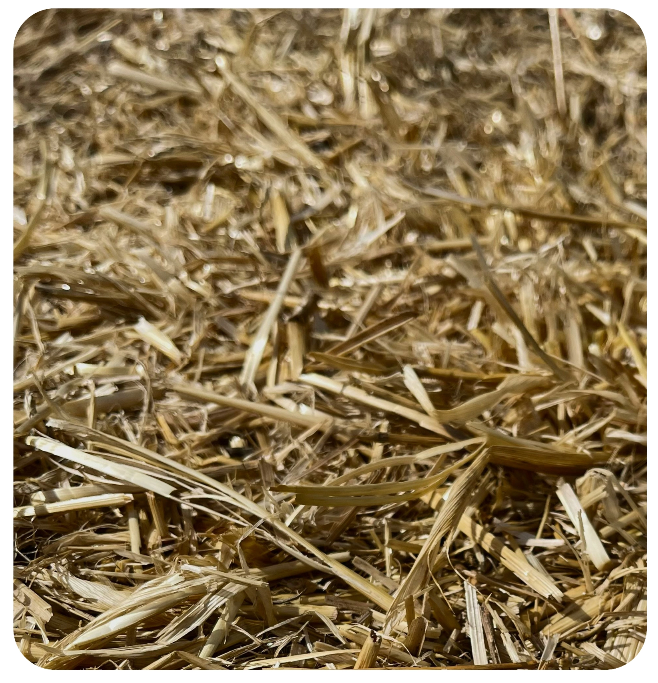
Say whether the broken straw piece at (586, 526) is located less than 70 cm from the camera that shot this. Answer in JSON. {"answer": true}
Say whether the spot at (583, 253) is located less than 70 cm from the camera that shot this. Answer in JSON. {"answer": true}
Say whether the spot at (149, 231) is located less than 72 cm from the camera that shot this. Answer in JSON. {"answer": true}
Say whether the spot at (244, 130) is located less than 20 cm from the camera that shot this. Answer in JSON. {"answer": false}
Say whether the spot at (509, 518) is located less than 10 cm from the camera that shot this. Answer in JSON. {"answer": false}
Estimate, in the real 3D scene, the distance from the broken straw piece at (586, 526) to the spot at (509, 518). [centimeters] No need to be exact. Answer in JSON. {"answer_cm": 2}
